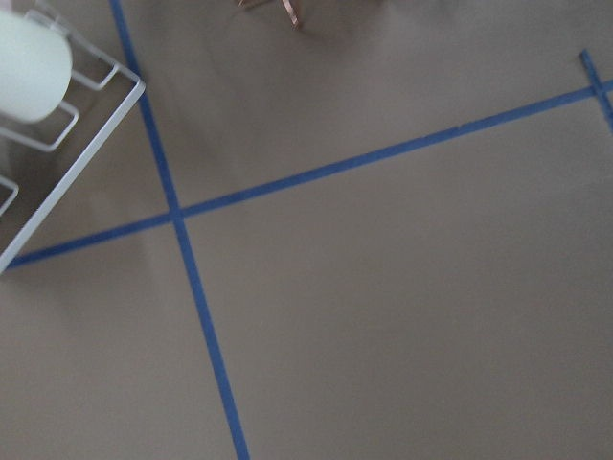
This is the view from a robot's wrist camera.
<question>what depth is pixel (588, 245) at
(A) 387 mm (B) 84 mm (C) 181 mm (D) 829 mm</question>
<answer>(A) 387 mm</answer>
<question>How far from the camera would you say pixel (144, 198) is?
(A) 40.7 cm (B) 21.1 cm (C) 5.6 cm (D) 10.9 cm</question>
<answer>(A) 40.7 cm</answer>
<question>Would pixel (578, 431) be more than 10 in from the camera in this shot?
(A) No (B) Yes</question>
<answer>(B) Yes</answer>
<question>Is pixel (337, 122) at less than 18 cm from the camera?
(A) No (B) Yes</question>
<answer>(A) No</answer>
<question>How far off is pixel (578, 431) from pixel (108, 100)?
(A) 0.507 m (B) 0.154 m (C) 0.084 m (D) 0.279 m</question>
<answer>(A) 0.507 m</answer>
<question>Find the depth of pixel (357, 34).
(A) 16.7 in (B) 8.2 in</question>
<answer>(A) 16.7 in</answer>
